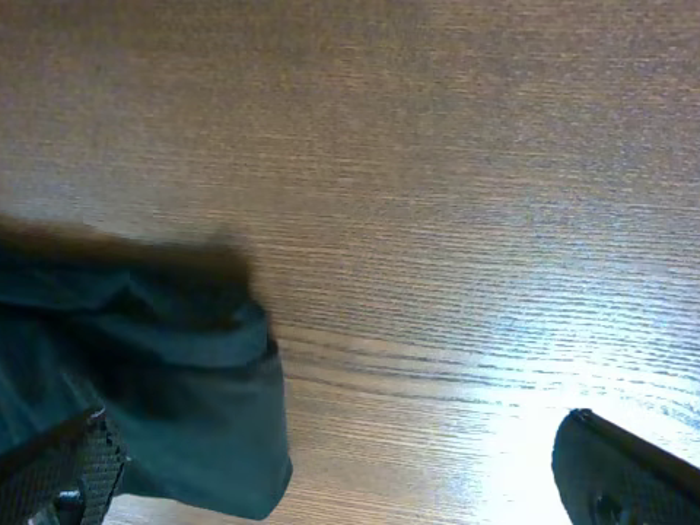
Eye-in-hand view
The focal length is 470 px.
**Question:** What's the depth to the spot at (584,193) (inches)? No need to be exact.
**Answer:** about 7 inches

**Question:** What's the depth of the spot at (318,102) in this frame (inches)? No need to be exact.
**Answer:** about 7 inches

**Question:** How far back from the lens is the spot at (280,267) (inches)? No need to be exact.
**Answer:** about 8 inches

